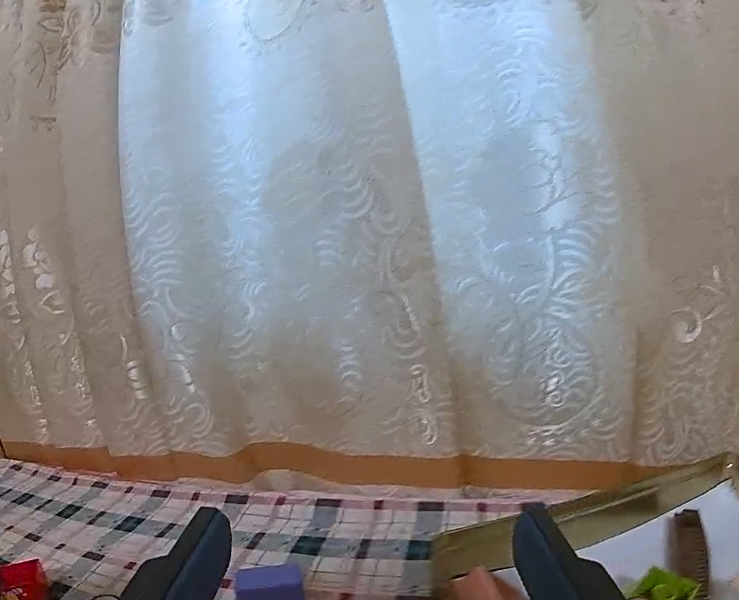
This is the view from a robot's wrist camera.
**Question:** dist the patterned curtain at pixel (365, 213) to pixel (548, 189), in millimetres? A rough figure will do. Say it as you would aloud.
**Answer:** one hundred thirty-five millimetres

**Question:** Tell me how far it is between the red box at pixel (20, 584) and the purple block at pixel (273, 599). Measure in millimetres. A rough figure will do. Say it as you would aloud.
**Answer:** one hundred ninety-two millimetres

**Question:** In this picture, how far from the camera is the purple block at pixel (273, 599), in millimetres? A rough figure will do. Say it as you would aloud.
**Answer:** two hundred nine millimetres

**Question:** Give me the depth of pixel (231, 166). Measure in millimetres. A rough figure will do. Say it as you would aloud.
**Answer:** four hundred millimetres

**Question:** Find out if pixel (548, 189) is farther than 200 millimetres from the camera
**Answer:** yes

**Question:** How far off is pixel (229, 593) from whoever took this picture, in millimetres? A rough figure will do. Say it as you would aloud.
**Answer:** two hundred forty-six millimetres

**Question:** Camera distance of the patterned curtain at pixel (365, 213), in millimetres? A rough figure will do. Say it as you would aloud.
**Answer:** three hundred thirty-five millimetres

